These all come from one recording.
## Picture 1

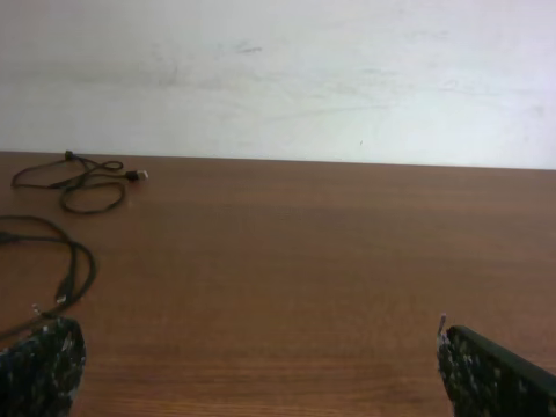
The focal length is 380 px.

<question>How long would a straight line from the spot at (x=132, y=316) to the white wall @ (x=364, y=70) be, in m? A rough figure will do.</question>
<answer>0.46</answer>
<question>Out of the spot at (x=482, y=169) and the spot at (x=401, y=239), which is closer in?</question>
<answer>spot at (x=401, y=239)</answer>
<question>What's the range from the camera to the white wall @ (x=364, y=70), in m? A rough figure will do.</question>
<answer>0.56</answer>
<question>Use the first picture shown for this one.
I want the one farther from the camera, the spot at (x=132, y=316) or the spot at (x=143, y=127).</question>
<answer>spot at (x=143, y=127)</answer>
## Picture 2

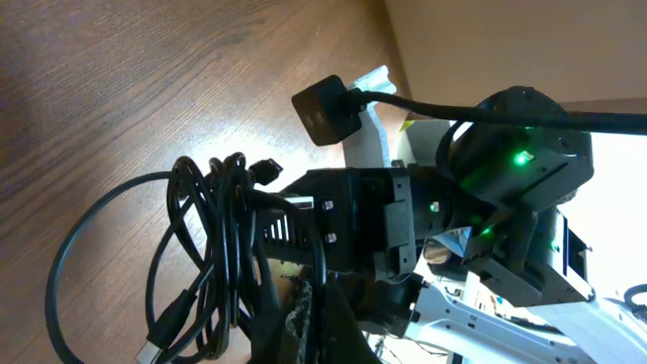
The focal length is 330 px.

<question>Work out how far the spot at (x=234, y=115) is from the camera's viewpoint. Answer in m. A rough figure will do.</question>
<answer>0.39</answer>
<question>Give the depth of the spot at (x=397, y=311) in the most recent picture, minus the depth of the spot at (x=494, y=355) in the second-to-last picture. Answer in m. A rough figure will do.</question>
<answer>0.33</answer>
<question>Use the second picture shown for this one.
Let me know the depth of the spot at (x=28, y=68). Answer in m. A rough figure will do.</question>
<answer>0.24</answer>
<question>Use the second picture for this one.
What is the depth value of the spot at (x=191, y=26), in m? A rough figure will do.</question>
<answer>0.34</answer>
